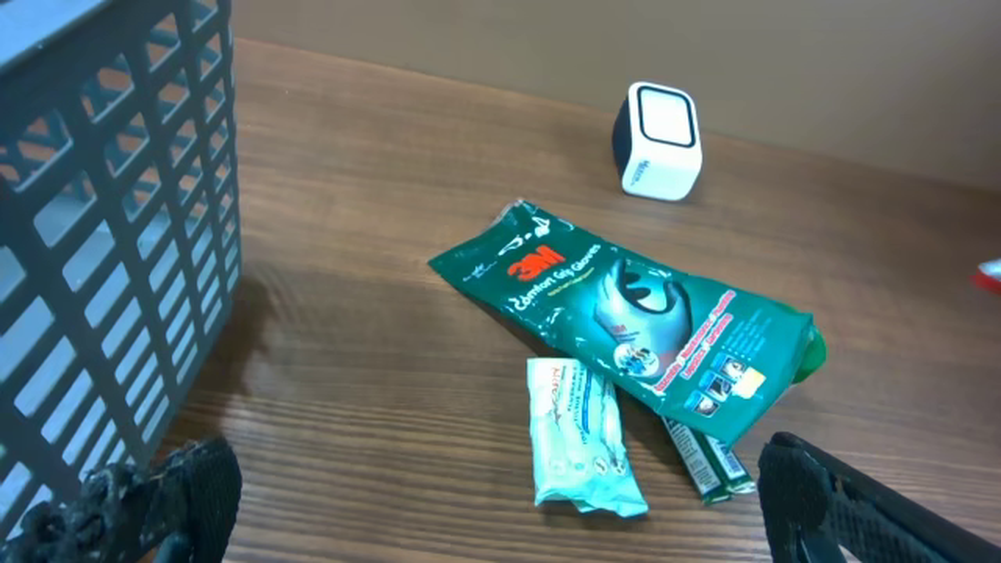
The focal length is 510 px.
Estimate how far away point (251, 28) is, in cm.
65.4
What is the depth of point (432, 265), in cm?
46.5
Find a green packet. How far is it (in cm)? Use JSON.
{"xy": [704, 346], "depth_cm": 36.5}
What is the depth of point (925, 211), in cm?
75.1
